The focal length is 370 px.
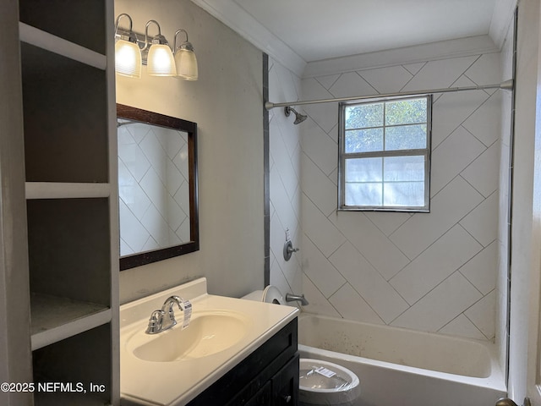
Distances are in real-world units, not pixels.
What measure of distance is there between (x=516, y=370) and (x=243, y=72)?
2066 mm

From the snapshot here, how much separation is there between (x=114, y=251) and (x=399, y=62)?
8.38ft

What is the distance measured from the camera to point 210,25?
1.94 m

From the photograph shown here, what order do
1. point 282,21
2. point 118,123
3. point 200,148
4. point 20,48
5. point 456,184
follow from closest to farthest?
point 20,48 → point 118,123 → point 200,148 → point 282,21 → point 456,184

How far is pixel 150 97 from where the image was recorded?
1.58 metres

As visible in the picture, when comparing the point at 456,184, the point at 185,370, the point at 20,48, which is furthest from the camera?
the point at 456,184

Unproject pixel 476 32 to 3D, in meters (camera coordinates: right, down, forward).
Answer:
(1.33, -1.10, 2.41)

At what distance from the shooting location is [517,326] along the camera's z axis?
1657mm

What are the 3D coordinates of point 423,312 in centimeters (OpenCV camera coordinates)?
(114, 82, 278)

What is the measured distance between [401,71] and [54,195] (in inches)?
103

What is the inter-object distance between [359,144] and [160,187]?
1.82 meters

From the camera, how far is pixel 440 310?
2727 mm

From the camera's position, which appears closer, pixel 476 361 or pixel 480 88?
pixel 480 88

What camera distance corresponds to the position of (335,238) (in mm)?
3025

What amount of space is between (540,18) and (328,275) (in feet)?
8.11

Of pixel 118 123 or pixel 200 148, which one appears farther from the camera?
pixel 200 148

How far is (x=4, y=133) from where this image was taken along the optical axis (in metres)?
0.64

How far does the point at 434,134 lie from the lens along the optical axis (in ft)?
8.79

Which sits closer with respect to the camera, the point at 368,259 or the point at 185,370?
the point at 185,370

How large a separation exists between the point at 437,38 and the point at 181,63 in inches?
73.0

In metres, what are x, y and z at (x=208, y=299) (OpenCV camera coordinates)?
(-0.30, 0.47, 1.80)

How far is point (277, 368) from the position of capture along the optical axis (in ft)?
4.81

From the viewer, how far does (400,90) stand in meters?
2.77
